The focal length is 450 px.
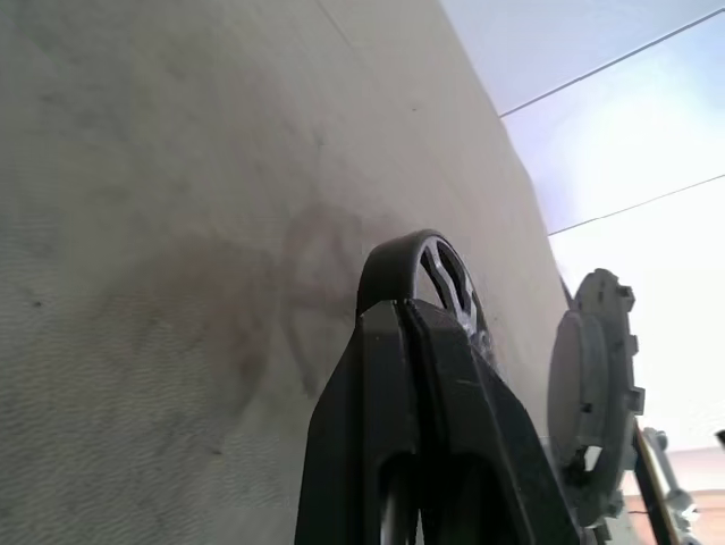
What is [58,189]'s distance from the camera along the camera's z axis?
0.247 feet

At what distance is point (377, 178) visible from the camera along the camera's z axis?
199 mm

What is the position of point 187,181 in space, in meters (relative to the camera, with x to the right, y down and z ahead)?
(-0.040, -0.021, 0.102)

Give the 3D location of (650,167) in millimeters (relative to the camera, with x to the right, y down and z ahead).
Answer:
(569, -208, 862)

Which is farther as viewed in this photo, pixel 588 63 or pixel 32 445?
pixel 588 63

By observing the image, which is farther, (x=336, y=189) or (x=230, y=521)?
(x=336, y=189)

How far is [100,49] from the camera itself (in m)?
0.091

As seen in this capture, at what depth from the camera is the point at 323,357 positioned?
5.00 inches

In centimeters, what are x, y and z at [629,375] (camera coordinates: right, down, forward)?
(9.8, 3.8, 16.1)

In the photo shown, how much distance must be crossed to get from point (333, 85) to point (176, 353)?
0.460 ft

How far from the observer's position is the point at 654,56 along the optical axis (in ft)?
2.123

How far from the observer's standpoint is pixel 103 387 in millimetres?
73

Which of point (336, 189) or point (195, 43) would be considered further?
point (336, 189)

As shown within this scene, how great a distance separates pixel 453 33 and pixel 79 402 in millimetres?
615

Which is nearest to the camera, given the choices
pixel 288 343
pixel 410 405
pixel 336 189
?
pixel 410 405

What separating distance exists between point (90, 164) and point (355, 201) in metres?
0.104

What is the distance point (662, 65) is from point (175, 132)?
0.799 metres

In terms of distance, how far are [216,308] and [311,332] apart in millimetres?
34

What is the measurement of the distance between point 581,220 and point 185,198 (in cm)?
107.0

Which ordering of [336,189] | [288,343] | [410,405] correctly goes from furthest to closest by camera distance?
1. [336,189]
2. [288,343]
3. [410,405]

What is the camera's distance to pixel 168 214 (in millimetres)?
95

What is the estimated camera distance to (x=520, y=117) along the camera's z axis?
2.439ft

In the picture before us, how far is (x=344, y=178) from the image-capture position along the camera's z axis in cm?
17.1
